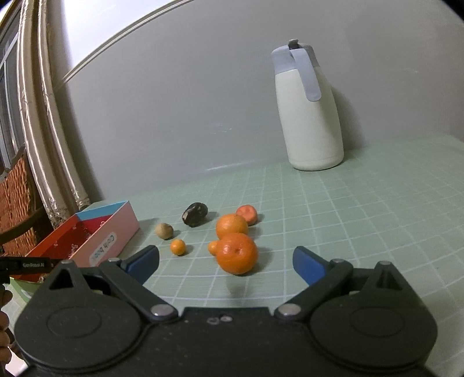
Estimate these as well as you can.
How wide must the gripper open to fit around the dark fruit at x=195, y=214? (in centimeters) 3.2cm
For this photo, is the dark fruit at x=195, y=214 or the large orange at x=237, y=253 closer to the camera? the large orange
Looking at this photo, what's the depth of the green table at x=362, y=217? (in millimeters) 234mm
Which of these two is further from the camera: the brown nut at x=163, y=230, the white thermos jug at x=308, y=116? the white thermos jug
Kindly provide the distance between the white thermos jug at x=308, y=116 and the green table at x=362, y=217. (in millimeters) 227mm
